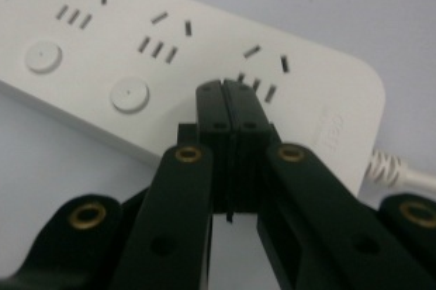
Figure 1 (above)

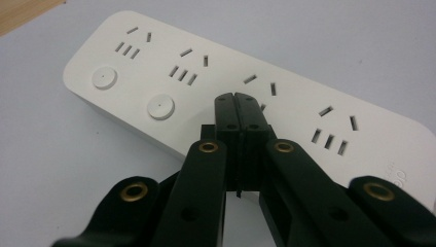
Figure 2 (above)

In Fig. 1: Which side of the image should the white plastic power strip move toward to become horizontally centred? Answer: right
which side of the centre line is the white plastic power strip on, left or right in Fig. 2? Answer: left
